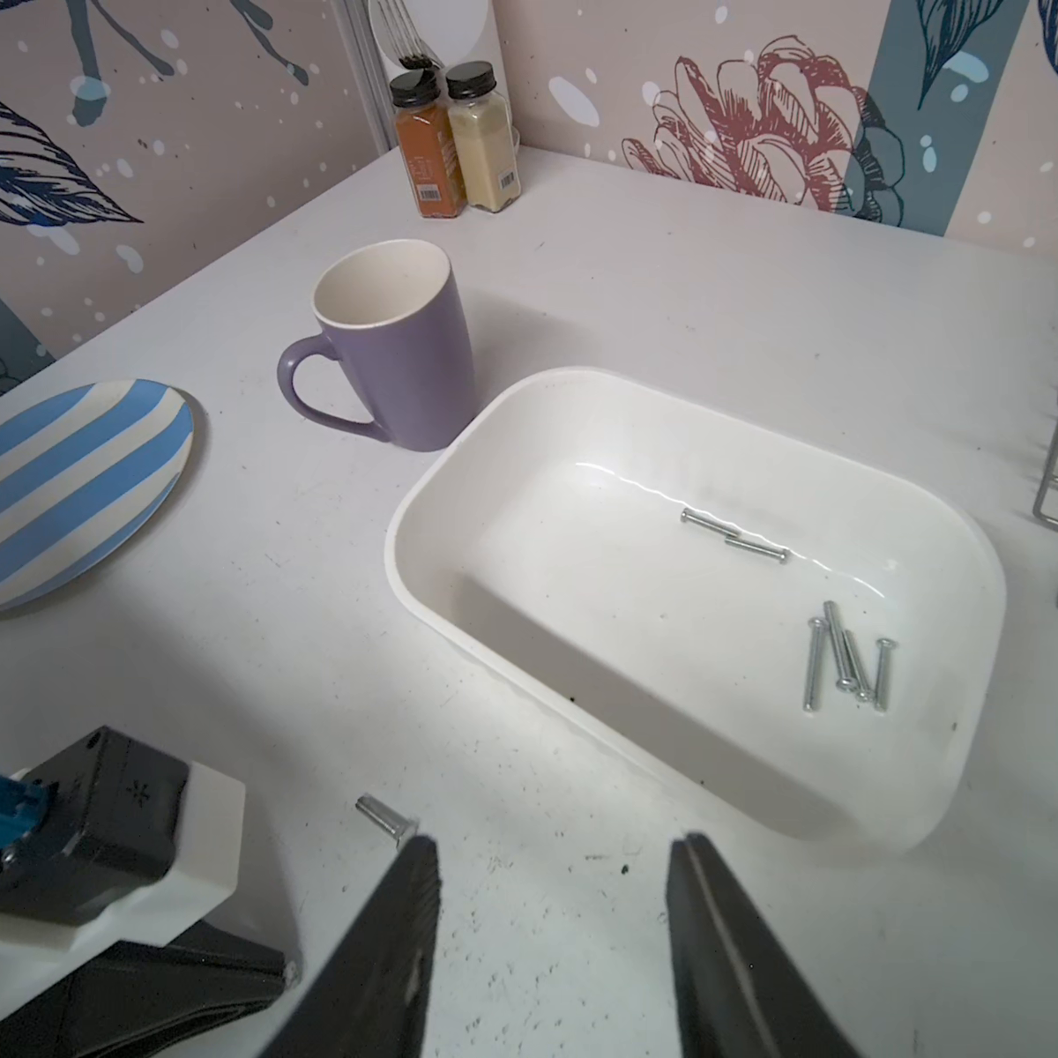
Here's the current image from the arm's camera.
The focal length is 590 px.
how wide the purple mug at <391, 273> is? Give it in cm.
10.3 centimetres
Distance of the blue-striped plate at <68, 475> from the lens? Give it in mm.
425 millimetres
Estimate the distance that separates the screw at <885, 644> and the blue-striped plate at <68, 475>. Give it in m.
0.531 metres
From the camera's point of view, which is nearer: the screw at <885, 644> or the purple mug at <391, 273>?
the screw
